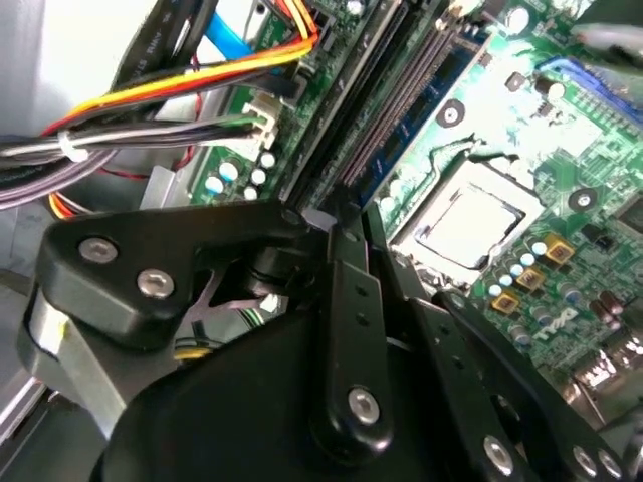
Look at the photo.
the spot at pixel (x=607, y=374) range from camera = 22.5 centimeters
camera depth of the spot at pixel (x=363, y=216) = 15.2 centimeters
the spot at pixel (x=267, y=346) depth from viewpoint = 7.6 centimeters
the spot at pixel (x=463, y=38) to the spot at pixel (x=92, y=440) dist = 26.5 centimeters
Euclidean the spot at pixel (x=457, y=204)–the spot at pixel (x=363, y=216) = 5.2 centimeters
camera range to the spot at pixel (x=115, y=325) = 6.8 centimeters
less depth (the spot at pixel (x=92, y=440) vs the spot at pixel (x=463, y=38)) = The spot at pixel (x=463, y=38)
